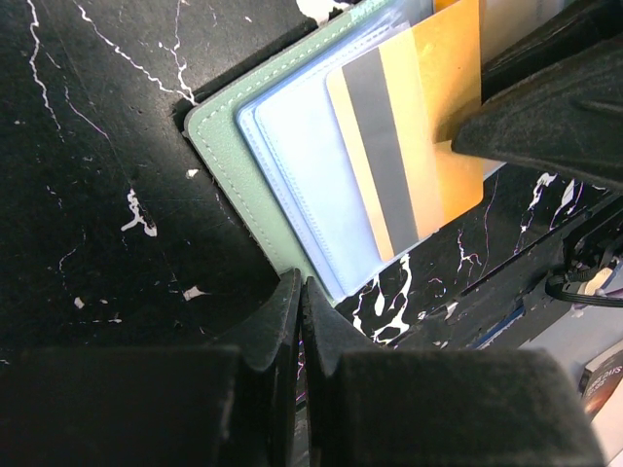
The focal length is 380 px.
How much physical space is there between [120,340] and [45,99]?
0.075 metres

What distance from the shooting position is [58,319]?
0.361ft

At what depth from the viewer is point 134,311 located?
0.122 meters

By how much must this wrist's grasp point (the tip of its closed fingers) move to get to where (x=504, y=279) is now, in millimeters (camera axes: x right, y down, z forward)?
(140, 11, 112)

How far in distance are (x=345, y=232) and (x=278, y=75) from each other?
0.060 m

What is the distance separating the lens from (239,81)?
0.344 ft

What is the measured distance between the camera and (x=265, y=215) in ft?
0.416

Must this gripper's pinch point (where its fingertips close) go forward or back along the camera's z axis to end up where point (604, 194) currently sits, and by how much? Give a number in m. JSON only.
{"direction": "forward", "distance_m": 0.138}

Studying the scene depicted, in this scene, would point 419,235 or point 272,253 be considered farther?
point 419,235

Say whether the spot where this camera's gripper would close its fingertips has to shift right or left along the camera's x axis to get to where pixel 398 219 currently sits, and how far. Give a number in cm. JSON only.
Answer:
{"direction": "right", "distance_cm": 3.9}

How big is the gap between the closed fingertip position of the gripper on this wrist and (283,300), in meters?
0.036

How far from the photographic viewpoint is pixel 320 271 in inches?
5.80

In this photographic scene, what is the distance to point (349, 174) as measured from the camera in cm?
13.0

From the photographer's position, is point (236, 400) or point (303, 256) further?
point (303, 256)

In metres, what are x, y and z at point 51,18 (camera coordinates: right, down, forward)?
(-0.054, -0.046, 0.080)

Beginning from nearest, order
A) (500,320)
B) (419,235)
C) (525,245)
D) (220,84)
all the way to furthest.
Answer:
(220,84) < (419,235) < (525,245) < (500,320)

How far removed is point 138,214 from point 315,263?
6.5 centimetres

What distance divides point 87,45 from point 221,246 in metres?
0.067

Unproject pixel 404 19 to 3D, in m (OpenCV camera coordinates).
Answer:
(0.032, -0.069, 0.120)

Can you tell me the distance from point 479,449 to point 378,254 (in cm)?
12.8

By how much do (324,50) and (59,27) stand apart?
0.067m

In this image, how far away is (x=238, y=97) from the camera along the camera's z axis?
105 mm

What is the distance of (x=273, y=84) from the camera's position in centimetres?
10.9

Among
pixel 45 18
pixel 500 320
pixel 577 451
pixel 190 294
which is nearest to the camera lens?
pixel 577 451

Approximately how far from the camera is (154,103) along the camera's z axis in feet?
0.321

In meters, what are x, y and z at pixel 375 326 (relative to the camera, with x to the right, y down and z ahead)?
(0.037, 0.047, 0.201)

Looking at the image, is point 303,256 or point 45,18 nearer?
point 45,18
